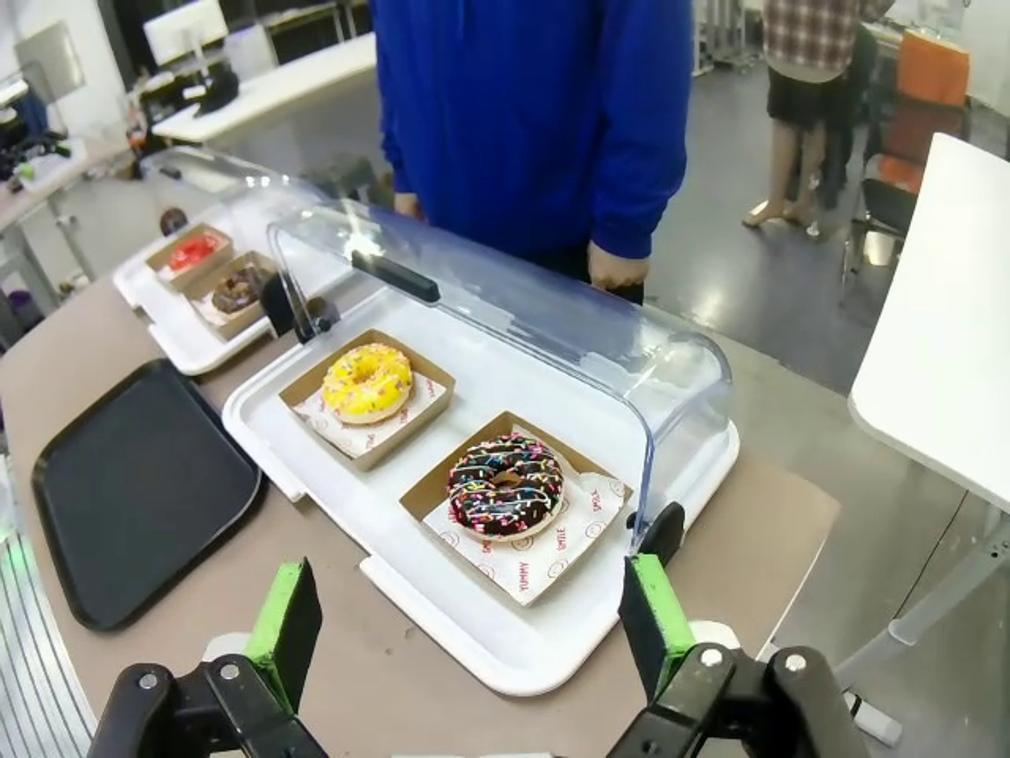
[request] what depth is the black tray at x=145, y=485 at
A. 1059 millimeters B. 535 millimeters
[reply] B.
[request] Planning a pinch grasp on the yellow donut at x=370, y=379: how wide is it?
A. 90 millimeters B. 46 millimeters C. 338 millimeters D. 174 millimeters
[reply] A.
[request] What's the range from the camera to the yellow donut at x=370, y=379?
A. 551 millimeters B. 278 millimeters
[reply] A.
